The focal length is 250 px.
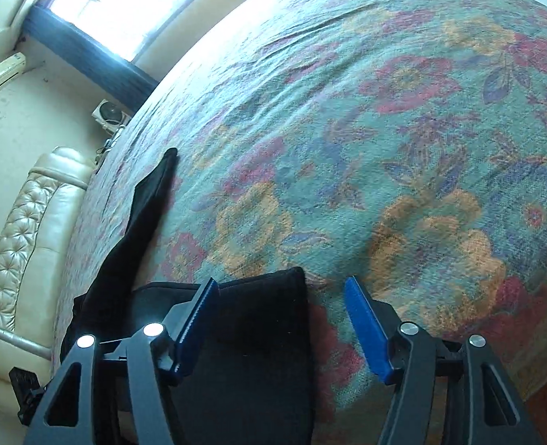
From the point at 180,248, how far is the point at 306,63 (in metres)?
0.225

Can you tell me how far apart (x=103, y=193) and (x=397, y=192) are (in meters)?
0.938

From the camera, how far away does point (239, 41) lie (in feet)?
1.450

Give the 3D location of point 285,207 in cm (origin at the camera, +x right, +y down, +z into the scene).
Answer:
(0.8, -0.9, 15.8)

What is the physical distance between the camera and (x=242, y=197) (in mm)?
190

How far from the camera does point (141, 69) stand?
2.373 m

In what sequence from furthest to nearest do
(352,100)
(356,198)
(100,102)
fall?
(100,102) > (352,100) > (356,198)

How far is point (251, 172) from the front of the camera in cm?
19.5

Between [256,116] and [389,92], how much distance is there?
13.3 centimetres

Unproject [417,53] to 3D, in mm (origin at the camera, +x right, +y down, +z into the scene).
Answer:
(111, -131, 135)

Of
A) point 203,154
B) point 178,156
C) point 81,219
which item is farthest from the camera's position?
point 81,219

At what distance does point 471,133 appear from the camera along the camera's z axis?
9.3cm

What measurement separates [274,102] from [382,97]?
0.113m

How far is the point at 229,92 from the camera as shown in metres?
0.307

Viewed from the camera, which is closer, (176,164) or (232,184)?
(232,184)

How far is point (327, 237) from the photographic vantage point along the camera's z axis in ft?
0.423

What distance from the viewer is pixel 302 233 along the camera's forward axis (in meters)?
0.141

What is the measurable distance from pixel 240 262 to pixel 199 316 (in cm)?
7.5

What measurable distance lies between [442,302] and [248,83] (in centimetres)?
31.1

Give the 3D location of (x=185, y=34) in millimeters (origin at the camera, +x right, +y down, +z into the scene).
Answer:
(-1074, -2245, 2197)

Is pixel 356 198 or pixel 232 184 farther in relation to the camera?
pixel 232 184

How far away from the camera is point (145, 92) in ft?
8.106

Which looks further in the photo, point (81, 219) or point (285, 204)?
point (81, 219)
